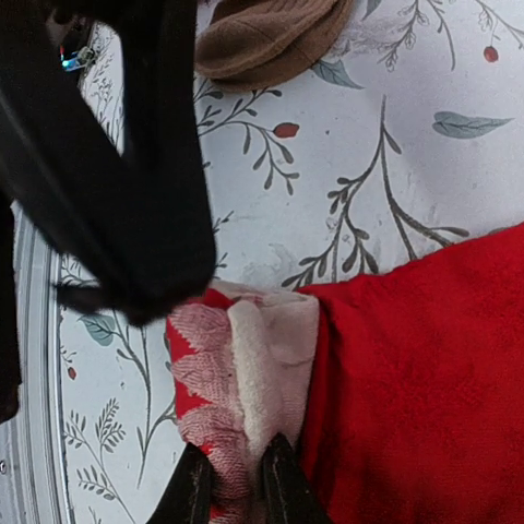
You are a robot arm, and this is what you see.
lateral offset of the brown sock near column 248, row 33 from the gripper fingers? 0.5 cm right.
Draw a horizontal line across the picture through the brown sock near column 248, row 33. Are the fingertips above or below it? Below.
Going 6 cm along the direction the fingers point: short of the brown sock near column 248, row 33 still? Yes.
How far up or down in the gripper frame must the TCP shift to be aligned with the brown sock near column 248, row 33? 11.5 cm up.
